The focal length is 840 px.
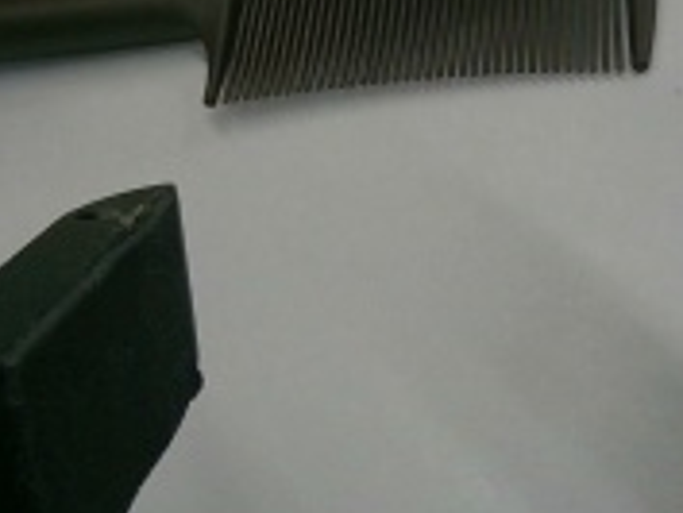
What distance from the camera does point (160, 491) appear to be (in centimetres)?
16.7

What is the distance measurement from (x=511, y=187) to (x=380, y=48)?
0.052m

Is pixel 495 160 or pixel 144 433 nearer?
pixel 144 433

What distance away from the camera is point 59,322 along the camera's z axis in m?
0.074

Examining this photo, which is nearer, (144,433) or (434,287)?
(144,433)

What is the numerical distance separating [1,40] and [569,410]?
186 mm

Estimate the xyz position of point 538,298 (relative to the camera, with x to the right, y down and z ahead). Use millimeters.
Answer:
(37, 8, 155)

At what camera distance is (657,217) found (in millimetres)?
153

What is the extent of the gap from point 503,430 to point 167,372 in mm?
72

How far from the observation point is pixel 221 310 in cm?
18.4

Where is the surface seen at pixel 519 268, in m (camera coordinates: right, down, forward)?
(0.035, 0.002, 0.160)

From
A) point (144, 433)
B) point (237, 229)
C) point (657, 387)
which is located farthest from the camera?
point (237, 229)

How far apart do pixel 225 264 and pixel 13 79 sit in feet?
0.358

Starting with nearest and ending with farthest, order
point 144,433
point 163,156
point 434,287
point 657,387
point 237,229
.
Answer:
point 144,433, point 657,387, point 434,287, point 237,229, point 163,156

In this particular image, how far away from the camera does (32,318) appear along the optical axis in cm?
7.3

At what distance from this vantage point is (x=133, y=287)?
8.6 centimetres

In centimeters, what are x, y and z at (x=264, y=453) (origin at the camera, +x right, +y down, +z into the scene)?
(-1.4, 3.7, 16.3)

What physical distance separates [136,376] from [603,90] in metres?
0.124

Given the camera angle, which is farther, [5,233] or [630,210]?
[5,233]

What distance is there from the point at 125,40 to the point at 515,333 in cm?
14.0

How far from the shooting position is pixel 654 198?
0.510 ft

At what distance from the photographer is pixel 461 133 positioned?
7.17 inches

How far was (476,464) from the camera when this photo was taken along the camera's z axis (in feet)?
0.472
